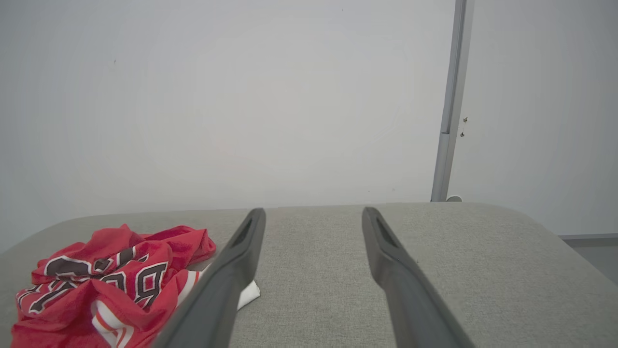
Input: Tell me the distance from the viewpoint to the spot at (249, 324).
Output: ~260 millimetres
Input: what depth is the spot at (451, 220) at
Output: ~416 millimetres
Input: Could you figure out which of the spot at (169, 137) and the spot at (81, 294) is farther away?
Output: the spot at (169, 137)
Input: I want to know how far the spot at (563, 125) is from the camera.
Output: ~585 millimetres
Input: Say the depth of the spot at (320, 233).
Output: ~397 millimetres
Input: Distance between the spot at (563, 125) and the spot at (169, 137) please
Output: ~1010 millimetres
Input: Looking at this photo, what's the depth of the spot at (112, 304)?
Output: ~199 millimetres
